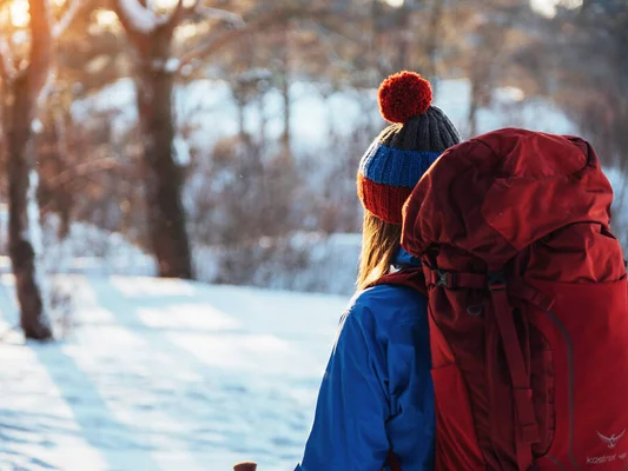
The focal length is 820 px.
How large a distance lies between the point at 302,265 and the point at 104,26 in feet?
22.8

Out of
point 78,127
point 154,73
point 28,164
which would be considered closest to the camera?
point 28,164

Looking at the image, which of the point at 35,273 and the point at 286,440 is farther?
the point at 35,273

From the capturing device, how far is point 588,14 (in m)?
19.2

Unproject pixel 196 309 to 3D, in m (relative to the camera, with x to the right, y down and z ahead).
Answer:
(-1.20, 0.75, 8.36)

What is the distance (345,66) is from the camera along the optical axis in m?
18.3

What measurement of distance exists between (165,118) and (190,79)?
6908 mm

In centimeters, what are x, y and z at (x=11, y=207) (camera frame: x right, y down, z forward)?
(-235, -21, 634)

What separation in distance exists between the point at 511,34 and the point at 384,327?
2404cm

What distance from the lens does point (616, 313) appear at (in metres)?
1.22

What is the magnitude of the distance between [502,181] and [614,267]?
0.22 metres

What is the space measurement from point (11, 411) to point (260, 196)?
38.1 ft

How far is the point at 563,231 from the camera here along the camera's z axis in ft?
3.99

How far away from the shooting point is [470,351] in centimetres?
123

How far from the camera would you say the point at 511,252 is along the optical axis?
47.8 inches

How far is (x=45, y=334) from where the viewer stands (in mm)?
6652

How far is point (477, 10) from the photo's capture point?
21558 mm

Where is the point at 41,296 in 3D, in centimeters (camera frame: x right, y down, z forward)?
(-221, 49, 664)

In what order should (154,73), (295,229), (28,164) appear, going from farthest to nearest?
1. (295,229)
2. (154,73)
3. (28,164)

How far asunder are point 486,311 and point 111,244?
1772cm

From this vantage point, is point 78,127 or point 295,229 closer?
point 295,229

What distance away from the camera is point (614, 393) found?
48.0 inches

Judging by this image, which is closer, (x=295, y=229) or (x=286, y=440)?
(x=286, y=440)
